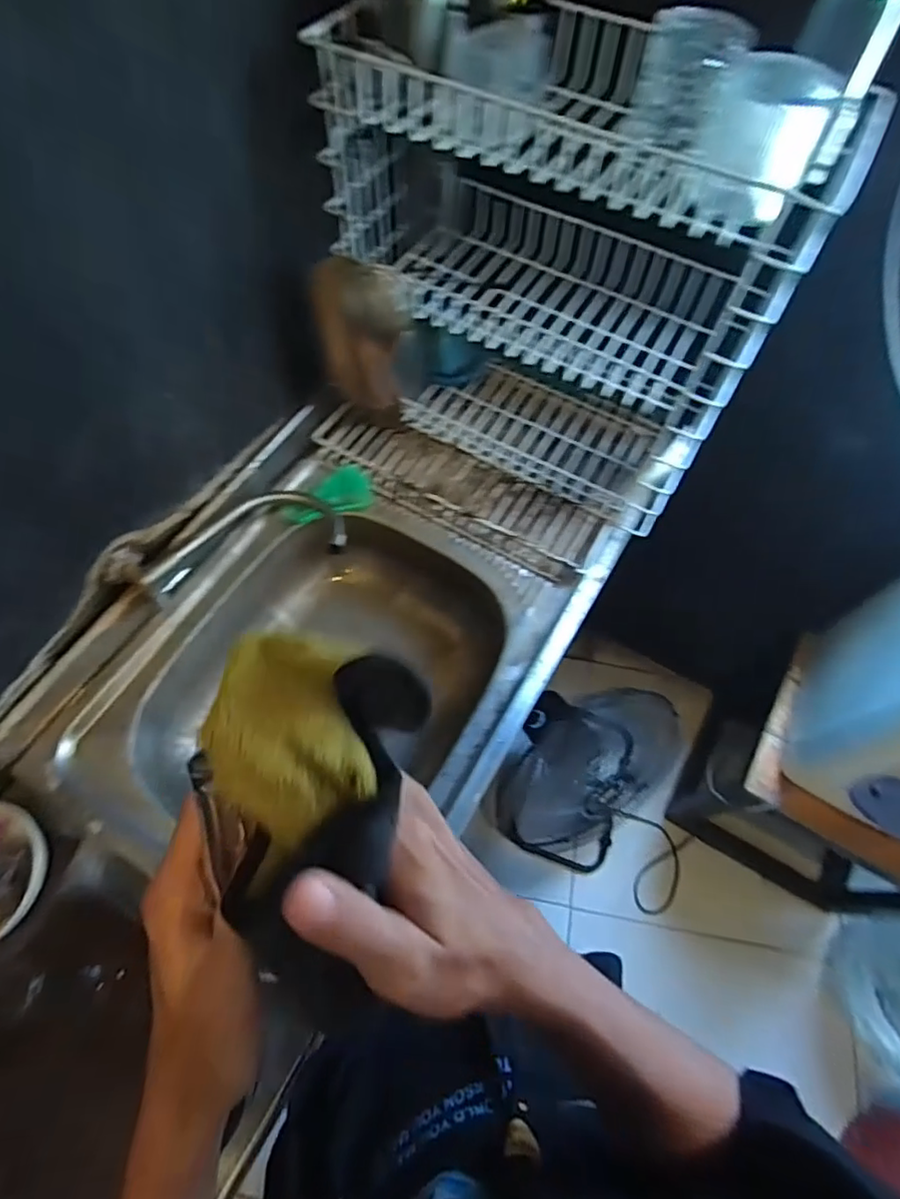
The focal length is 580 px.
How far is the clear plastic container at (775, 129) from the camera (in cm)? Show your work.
Edge pixels: (797, 55), (725, 227)
Physical span: about 15.8 cm
Span in pixels = sqrt((797 - 725)^2 + (227 - 55)^2) = 186 px
Distance from the camera = focal length * physical span / span in pixels = 580 * 15.8 / 186 = 49.3 cm
